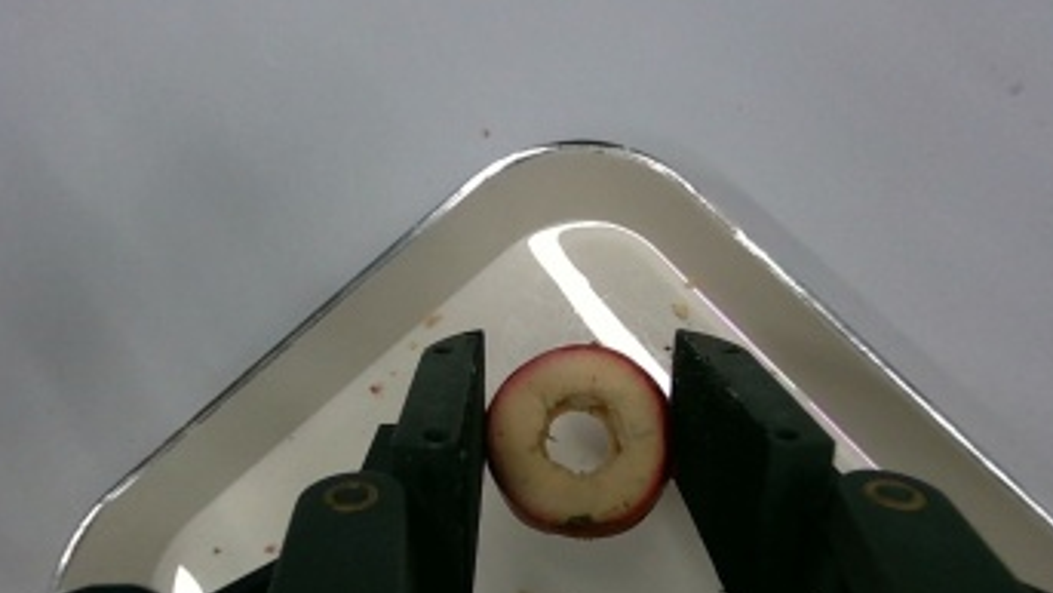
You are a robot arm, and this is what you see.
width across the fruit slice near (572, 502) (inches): 0.9
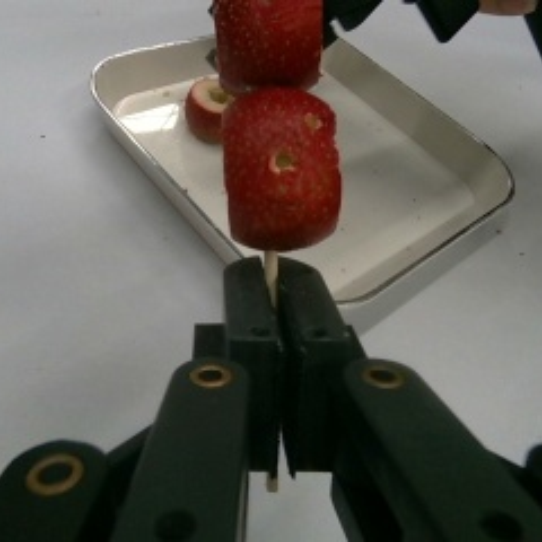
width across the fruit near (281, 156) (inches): 0.8
